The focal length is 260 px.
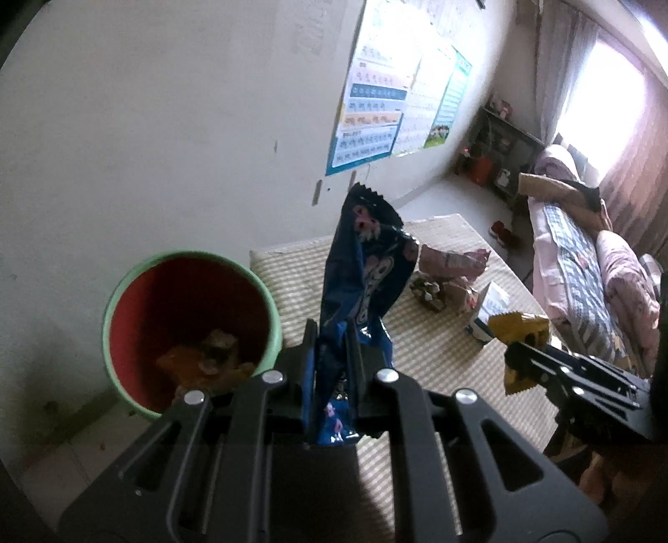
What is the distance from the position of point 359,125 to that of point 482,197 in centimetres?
180.1

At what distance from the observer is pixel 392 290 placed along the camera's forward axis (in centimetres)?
12.7

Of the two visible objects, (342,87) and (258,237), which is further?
(258,237)

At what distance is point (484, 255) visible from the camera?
399mm

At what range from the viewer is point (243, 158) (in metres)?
0.470

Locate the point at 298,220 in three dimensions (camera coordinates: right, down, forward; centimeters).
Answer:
(-10.3, -12.6, 76.5)

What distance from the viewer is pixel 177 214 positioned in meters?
0.420

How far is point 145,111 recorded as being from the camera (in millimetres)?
252

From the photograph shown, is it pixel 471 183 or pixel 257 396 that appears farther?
pixel 471 183

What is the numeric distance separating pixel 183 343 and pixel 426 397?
1.489ft

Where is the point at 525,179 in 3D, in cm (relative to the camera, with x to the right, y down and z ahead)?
(116.6, -50.2, 116.9)

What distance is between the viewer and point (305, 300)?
355 millimetres

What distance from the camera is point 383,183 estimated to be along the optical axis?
1086 millimetres

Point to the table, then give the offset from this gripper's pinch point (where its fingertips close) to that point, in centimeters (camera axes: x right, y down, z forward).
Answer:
[439, 355], offset (15.4, 10.0, 20.3)

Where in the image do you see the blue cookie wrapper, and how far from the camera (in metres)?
(360, 292), 0.111 metres

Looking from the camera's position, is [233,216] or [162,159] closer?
[162,159]

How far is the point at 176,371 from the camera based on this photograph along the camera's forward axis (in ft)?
1.149

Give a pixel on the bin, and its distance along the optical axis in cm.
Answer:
(190, 329), 39.5 cm

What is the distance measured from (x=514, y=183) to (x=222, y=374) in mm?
2677

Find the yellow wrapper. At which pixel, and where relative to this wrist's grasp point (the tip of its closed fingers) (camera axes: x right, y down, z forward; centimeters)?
(518, 334), offset (12.7, 1.4, 0.7)

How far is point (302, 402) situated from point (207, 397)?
3.0 cm
